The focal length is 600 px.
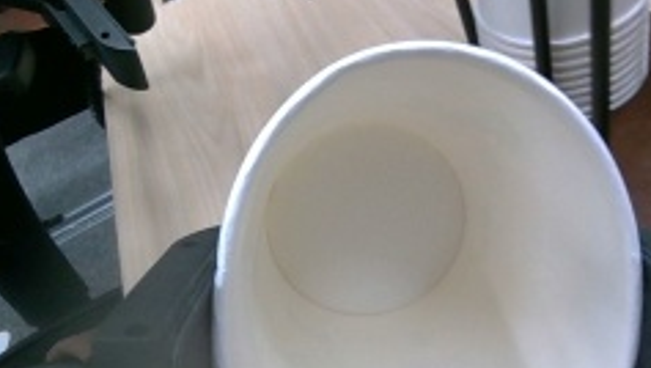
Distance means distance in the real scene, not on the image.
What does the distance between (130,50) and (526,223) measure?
15.3 centimetres

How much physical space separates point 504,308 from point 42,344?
1.665 feet

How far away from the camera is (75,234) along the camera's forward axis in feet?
4.840

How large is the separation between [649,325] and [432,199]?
0.067m

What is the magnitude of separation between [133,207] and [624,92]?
263mm

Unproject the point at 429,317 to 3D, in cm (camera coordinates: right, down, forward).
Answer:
(2.5, 3.2, 14.0)

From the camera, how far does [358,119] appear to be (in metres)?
0.128

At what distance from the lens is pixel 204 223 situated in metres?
0.318

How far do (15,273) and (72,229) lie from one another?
3.353 ft

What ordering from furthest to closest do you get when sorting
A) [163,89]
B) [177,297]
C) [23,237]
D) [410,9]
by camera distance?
[23,237], [163,89], [410,9], [177,297]

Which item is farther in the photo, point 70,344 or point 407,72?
point 70,344

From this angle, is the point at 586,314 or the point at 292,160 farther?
the point at 292,160

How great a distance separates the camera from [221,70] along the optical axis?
1.360 feet

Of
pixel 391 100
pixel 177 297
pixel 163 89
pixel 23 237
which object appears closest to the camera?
pixel 177 297

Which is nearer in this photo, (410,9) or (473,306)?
(473,306)

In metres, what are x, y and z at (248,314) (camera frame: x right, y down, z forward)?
(-0.012, 0.021, 0.095)

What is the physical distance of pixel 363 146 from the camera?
0.138 metres

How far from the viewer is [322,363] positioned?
119mm

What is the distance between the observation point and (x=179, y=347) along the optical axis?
0.223 ft

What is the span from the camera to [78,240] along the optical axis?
4.777 feet

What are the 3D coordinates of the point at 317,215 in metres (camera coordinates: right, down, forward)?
(-0.002, 0.008, 0.146)

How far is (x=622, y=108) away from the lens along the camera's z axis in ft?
0.834

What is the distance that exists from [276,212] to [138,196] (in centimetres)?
22.9
